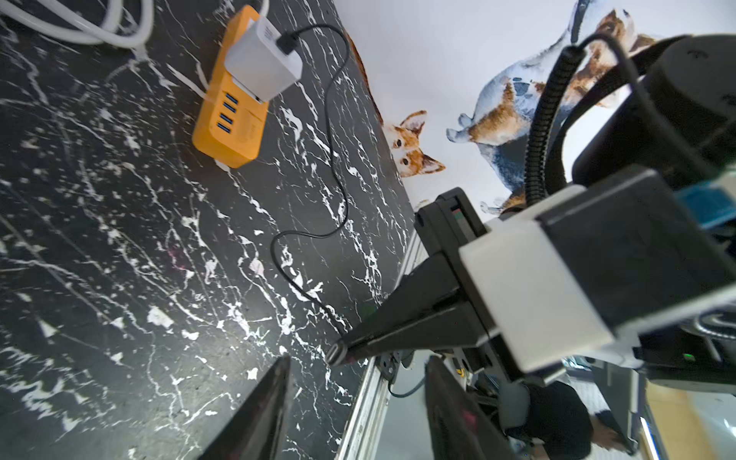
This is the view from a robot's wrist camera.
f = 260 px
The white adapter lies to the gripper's left.
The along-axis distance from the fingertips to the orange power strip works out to 197 mm.
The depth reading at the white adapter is 242 mm.
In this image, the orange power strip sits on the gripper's left.
